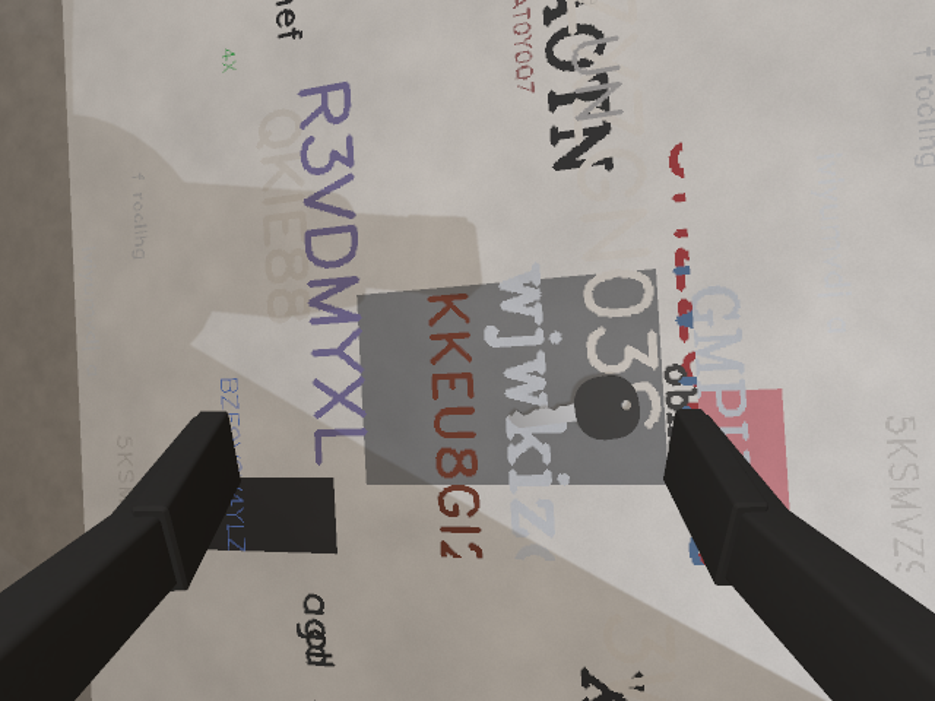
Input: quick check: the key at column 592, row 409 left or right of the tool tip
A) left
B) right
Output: B
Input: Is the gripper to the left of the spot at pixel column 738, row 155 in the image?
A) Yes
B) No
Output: A
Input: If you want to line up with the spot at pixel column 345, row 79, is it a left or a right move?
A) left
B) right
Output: A
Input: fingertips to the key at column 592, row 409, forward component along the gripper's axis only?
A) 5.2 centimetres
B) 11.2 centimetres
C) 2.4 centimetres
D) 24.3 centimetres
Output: B
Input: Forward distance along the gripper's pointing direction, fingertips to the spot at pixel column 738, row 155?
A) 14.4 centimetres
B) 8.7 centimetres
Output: A
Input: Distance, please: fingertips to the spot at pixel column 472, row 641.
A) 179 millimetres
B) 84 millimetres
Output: A
